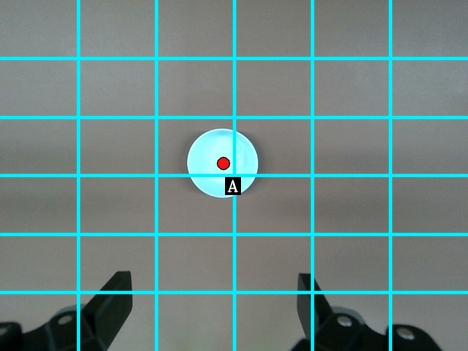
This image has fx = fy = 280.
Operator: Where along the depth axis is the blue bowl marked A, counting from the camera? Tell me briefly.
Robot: Somewhere near 52.2 cm.
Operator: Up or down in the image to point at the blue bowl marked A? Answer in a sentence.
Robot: Go up.
